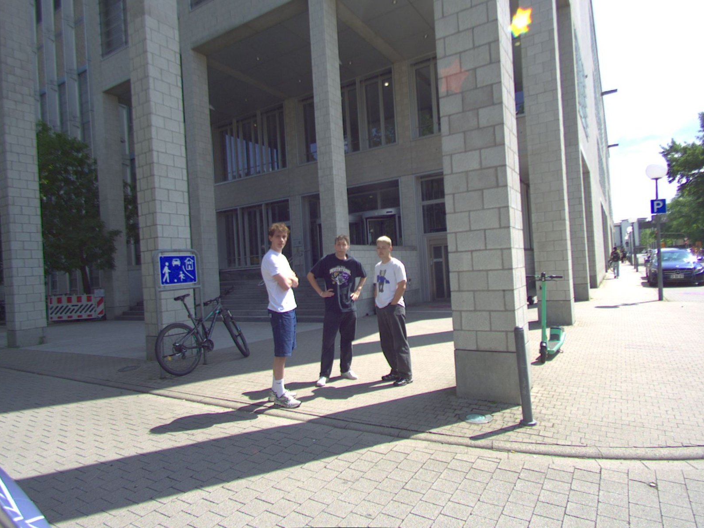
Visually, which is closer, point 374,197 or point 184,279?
point 184,279

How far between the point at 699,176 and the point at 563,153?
6073 centimetres

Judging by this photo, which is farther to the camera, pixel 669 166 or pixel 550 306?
pixel 669 166

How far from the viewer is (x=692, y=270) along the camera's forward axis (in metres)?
16.9

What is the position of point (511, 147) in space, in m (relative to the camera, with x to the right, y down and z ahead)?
(1.56, -1.12, 4.33)

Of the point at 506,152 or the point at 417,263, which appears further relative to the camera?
the point at 417,263

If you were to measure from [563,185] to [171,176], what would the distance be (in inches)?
294

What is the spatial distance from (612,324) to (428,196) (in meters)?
9.00

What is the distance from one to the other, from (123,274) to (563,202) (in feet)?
53.5

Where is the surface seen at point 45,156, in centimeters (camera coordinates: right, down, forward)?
(-1170, -399, 1663)

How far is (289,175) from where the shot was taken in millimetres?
19399

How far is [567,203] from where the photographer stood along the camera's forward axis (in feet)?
29.2

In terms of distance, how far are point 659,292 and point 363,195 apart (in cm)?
1131

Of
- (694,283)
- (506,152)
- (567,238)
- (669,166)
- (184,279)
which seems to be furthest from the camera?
(669,166)

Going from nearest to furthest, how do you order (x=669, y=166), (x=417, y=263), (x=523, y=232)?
1. (x=523, y=232)
2. (x=417, y=263)
3. (x=669, y=166)

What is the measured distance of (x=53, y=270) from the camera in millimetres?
16143

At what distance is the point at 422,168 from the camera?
16.2m

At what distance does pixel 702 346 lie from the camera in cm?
635

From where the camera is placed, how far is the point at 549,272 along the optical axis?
5904mm

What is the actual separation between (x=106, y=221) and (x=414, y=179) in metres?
12.3

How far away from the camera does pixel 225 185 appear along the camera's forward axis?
21489 millimetres

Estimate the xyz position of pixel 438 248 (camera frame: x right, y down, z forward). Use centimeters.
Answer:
(325, -58, 1667)

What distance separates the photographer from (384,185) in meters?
17.8
